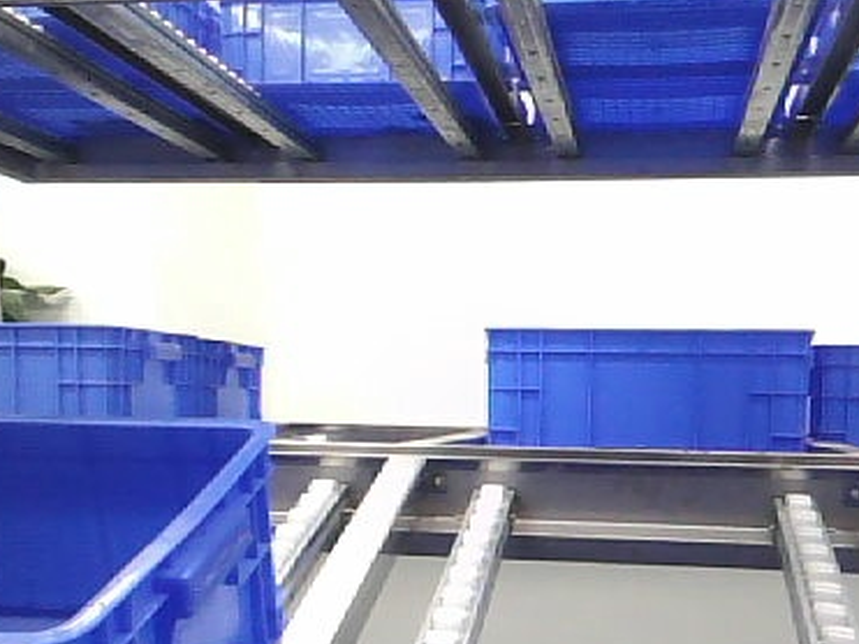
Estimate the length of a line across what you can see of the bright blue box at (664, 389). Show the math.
Physical size ~ 41.5 cm
Edges: (488, 387), (806, 391)
Size in the image = sqrt((806 - 488)**2 + (391 - 387)**2) = 318 px
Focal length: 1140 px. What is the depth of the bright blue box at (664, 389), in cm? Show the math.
Depth = focal length * physical size / size in the image = 1140 * 41.5 / 318 = 148.8 cm
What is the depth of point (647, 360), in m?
1.505
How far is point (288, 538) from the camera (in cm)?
104.4
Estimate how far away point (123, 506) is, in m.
0.853
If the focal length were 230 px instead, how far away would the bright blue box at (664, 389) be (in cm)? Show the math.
Depth = focal length * physical size / size in the image = 230 * 41.5 / 318 = 30.0 cm
